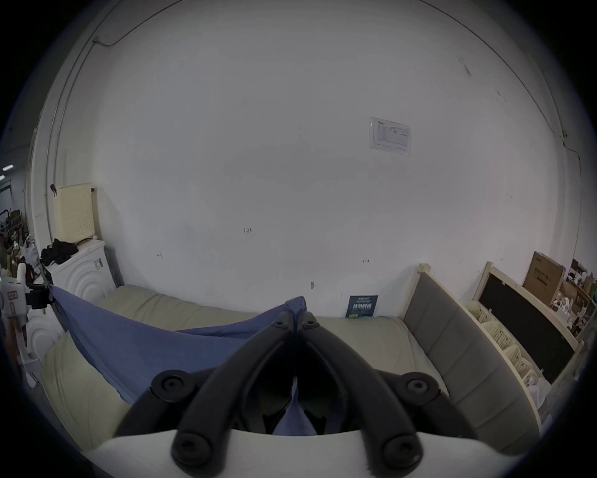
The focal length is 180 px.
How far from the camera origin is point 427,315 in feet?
2.033

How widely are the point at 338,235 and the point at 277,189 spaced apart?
374 mm

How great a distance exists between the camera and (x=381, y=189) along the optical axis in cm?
80.6

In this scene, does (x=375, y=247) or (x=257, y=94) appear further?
(x=375, y=247)

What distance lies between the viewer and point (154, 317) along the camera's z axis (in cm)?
72.2

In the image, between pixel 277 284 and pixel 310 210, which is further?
pixel 277 284

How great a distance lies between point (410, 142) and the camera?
28.64 inches

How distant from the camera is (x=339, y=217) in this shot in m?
0.849

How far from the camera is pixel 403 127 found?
0.703m

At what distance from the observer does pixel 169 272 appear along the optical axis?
93.1cm

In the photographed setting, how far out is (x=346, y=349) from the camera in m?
0.066

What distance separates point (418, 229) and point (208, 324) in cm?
128.3

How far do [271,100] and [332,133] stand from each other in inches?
13.18

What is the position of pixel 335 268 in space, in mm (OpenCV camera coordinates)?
(203, 159, 939)

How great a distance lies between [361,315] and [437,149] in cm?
113.0

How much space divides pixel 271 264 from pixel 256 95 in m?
0.875

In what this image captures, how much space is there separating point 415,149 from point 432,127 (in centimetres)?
22.3

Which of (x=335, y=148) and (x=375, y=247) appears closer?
(x=335, y=148)

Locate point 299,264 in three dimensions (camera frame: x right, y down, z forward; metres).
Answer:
(0.007, 0.137, 0.928)

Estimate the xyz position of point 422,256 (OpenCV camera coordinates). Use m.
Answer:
(0.770, 0.107, 0.925)

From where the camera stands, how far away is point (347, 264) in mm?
934
